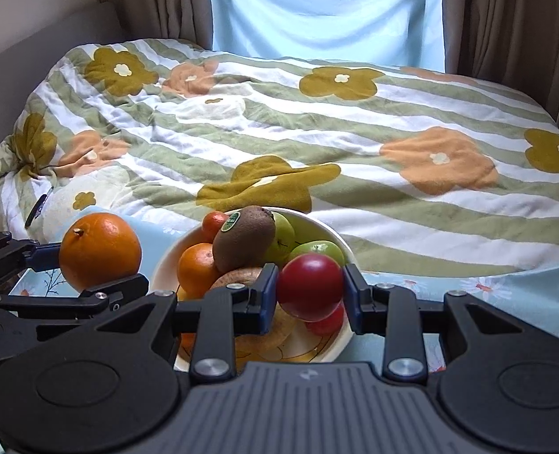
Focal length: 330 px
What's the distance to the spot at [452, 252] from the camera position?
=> 52.6 cm
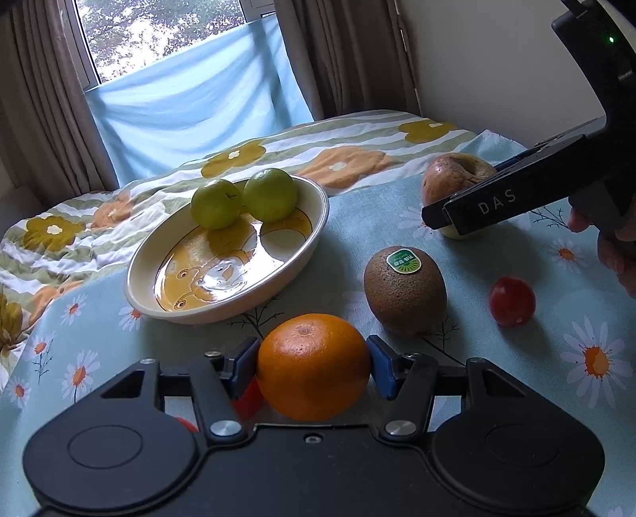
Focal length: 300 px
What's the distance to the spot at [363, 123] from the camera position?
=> 100.8 cm
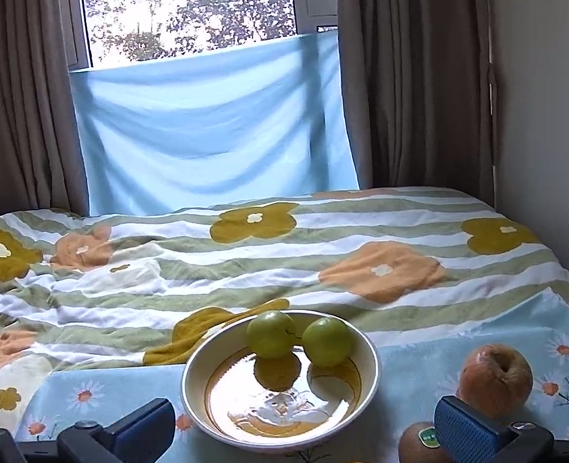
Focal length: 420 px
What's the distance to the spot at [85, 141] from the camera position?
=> 163.1 cm
